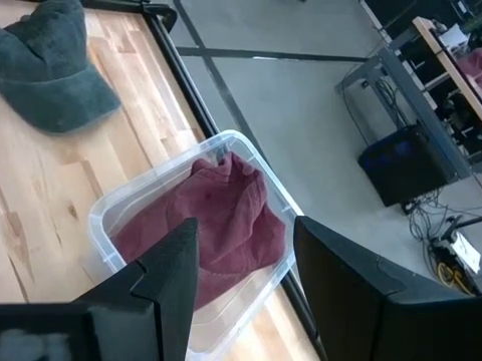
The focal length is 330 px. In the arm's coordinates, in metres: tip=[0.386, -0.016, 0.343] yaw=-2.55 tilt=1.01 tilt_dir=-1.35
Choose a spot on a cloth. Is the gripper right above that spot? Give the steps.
Cloth: pixel (220, 195)
Where the gripper would land: (77, 333)
Error right in the image: about 0.117 m
Error up in the image: about 0.154 m
Image right, in the arm's axes = (cos(yaw), sin(yaw)) = (cos(-2.55), sin(-2.55)) = (-0.830, -0.558)
Image up, in the arm's axes = (-sin(yaw), cos(yaw)) = (0.558, -0.830)
Move = error right * image right + error up * image up = 0.117 * (-0.830, -0.558) + 0.154 * (0.558, -0.830) = (-0.011, -0.193) m
New position = tip + move = (0.386, -0.016) + (-0.011, -0.193) = (0.375, -0.209) m
Distance to move = sqrt((-0.011)^2 + (-0.193)^2) = 0.193 m
Lined up (within 0.02 m)? 0.193 >= 0.02, so no
